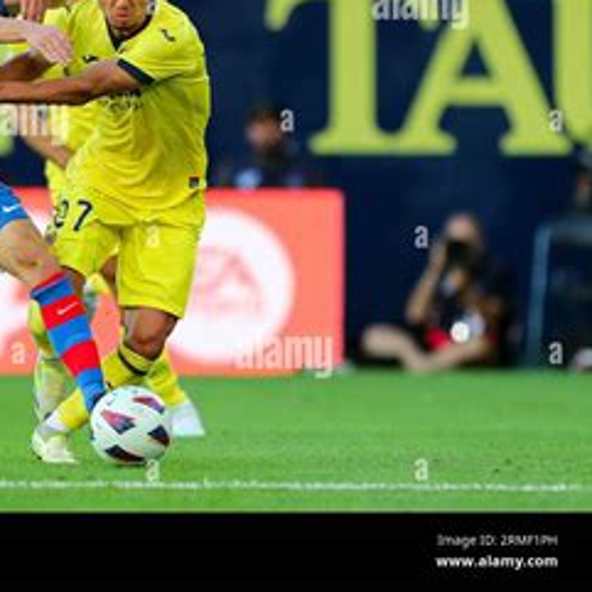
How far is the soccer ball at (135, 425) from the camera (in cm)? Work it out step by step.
Opposite edges: (89, 425), (170, 425)
Real size ~ 28.3 cm
Size in the image = 170 - 89 = 81 px
Focal length ~ 3160 px
Depth = focal length * real size / size in the image = 3160 * 28.3 / 81 = 1104.0 cm
